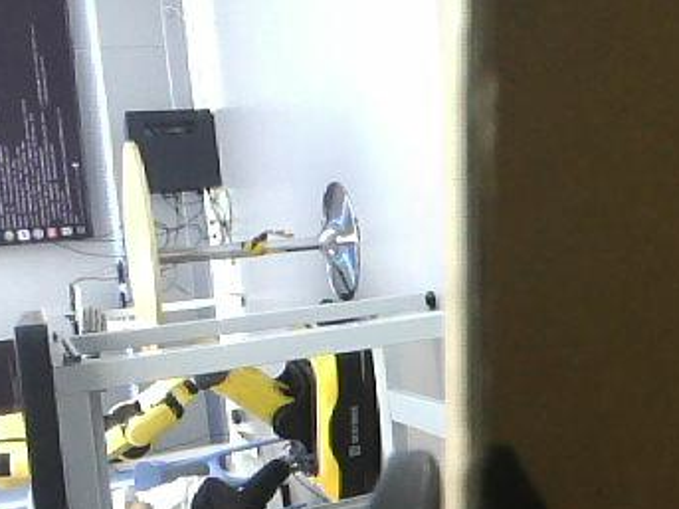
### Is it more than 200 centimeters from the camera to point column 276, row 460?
yep

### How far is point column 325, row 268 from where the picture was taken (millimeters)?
3578 millimeters from the camera.

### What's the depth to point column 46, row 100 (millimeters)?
Approximately 5004 millimeters.

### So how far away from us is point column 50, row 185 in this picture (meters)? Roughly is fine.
5.04 meters, roughly.

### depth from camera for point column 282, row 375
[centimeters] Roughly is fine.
The depth is 352 centimeters.

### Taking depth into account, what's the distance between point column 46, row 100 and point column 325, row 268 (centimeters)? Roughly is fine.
Roughly 213 centimeters in a straight line.

